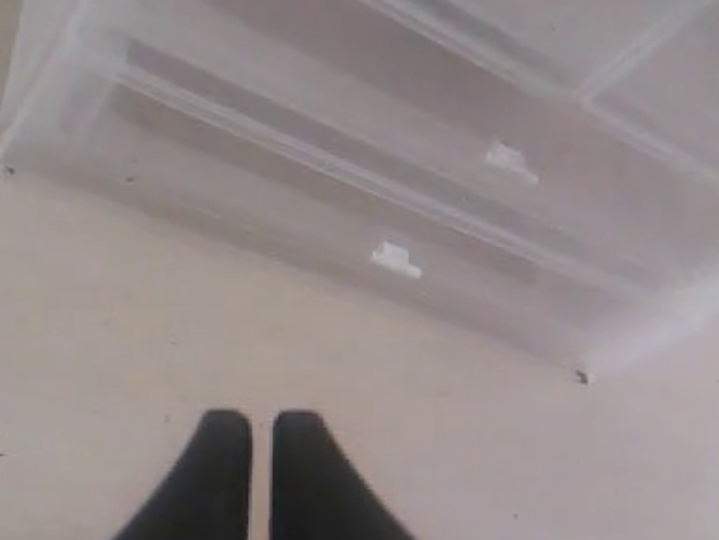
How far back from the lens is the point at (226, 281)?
Roughly 40.4cm.

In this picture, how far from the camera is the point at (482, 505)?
Roughly 42.7cm.

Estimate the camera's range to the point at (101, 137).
Roughly 35.7cm.

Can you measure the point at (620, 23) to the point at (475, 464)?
Roughly 21.0cm.

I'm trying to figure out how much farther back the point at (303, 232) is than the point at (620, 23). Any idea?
Roughly 8.4cm.

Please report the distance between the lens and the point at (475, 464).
Roughly 43.7cm.

